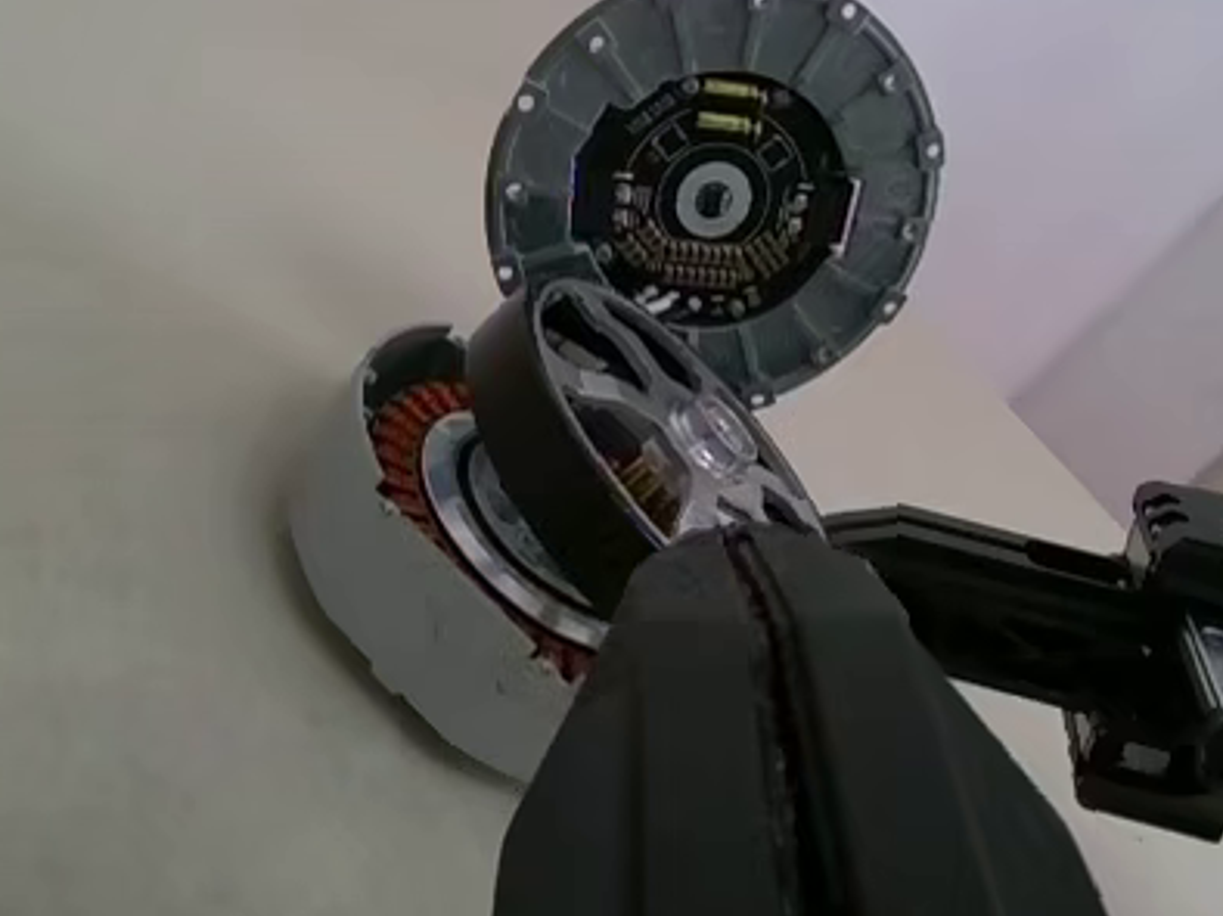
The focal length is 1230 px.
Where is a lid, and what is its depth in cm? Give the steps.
Pixel: (718, 147)
Edges: (526, 75), (919, 254)
Size in the image = √((919 − 526)² + (254 − 75)²) = 432 px
True size ≈ 8.7 cm
Depth = focal length × true size / size in the image = 1230 × 8.7 / 432 = 24.8 cm
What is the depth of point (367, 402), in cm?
21.0
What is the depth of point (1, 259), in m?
0.217
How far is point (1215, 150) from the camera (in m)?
0.977
